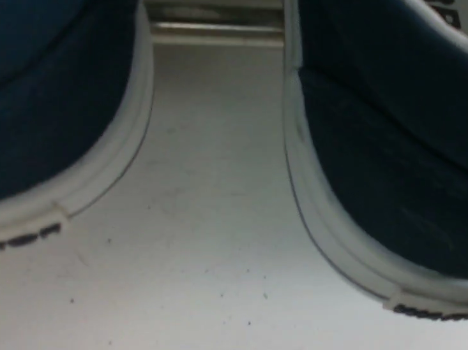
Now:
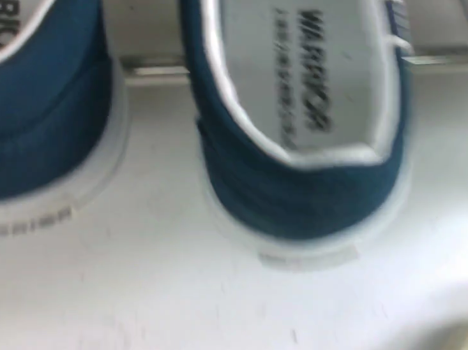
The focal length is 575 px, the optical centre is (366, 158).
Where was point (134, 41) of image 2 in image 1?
out of view
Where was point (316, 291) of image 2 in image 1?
[366, 330]
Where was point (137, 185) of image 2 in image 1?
[147, 178]
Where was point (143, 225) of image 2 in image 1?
[152, 230]
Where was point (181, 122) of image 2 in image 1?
[207, 100]
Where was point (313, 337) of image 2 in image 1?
out of view
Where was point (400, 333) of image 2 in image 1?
out of view
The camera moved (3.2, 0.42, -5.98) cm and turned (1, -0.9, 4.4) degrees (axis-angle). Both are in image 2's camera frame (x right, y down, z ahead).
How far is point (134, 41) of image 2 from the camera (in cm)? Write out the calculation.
Match in image 1: out of view, so can't triangulate
Estimated depth ≈ 28.4 cm
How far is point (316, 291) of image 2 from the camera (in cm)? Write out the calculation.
Match in image 1: (366, 330)
Lens distortion: small
Without the rotation = (366, 330) rotated by (-1, 0.9, -4.4) degrees = (389, 340)
Shift in x = 389 − 316 = 73 px
Pixels from centre = 389 − 366 = 23 px
Depth = (focal length × move right − pixels from centre × move ahead) / shift = (575 × 3.2 − 23 × (-5.98)) / 73 = (1840 − (-137.54)) / 73 = 1977.54 / 73 = 27.1 cm
